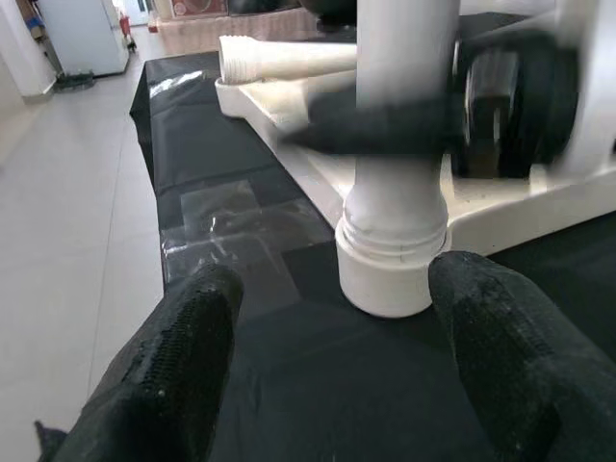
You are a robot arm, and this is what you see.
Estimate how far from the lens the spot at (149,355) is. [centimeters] Approximately 6.3 centimeters.
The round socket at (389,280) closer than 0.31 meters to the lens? yes
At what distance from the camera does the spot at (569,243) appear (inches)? Looks like 10.1 inches.
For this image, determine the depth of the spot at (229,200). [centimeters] Depth: 33.2 centimeters.
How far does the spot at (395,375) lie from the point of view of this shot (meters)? 0.191 meters from the camera.
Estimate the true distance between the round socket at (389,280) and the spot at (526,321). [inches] About 5.5 inches.
